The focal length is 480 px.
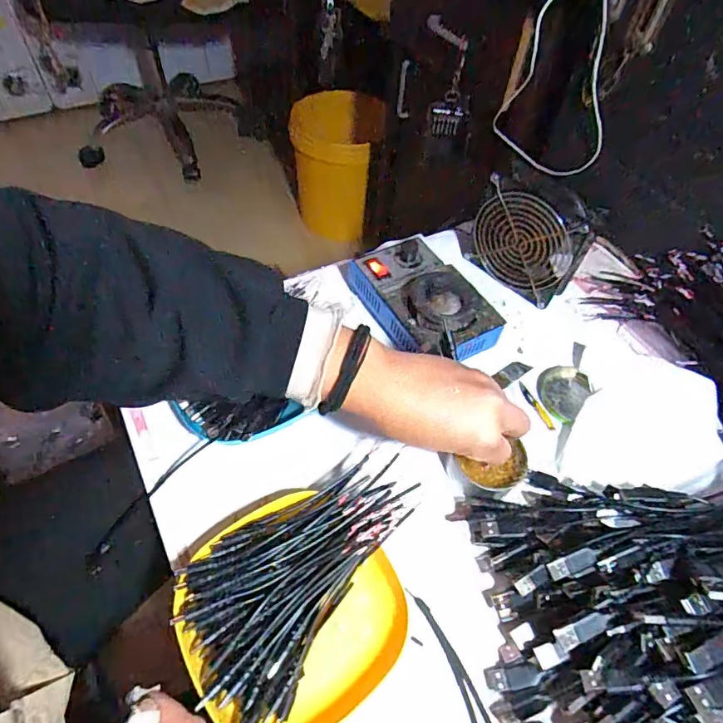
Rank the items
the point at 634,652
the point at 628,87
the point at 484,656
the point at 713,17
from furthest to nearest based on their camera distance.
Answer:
the point at 628,87, the point at 713,17, the point at 484,656, the point at 634,652

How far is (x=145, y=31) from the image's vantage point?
4.363 feet

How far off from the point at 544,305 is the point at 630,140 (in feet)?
0.736

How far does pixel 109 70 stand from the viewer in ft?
4.961

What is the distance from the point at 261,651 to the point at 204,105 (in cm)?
152.6

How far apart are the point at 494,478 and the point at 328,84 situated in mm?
1108

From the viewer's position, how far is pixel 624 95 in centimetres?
54.1

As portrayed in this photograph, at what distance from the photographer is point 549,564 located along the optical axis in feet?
1.090

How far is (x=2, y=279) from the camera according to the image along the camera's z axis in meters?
0.254

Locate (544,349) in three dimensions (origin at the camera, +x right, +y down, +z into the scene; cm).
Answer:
(19.6, -1.3, 51.2)

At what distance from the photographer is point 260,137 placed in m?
1.465

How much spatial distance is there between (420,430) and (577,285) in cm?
35.9

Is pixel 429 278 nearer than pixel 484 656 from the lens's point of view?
No

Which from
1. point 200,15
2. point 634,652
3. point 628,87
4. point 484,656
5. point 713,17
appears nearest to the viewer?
point 634,652

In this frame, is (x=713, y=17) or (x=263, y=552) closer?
(x=263, y=552)

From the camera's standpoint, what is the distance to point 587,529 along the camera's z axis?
1.179 feet

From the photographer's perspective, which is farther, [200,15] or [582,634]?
[200,15]

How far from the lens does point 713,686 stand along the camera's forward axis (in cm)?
27.9

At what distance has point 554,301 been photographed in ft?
1.808

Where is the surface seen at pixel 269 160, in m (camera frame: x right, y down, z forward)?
(-0.253, -0.552, 1.321)

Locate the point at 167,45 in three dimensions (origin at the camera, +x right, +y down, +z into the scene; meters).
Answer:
(-0.567, -0.924, 1.402)

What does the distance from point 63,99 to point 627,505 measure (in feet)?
6.074

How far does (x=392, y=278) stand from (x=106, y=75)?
157.2 cm
